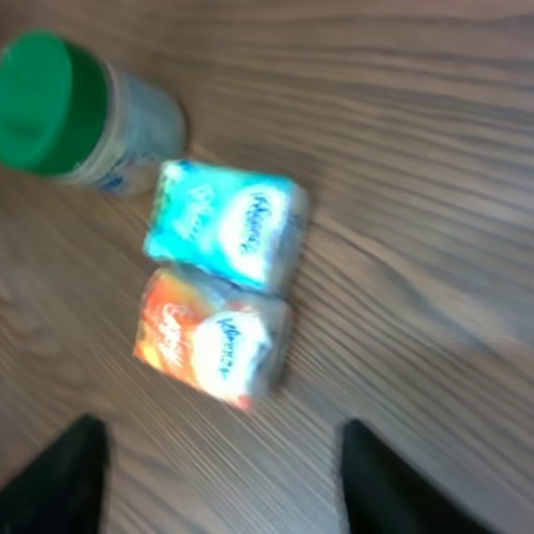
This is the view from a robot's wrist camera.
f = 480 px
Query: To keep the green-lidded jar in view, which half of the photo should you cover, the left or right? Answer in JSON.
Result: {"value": "right"}
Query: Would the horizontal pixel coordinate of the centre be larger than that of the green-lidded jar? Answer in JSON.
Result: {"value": "yes"}
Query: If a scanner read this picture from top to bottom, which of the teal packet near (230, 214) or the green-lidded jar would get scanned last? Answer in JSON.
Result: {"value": "the teal packet"}
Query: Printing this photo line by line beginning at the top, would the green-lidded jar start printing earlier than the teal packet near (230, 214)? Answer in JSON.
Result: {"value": "yes"}
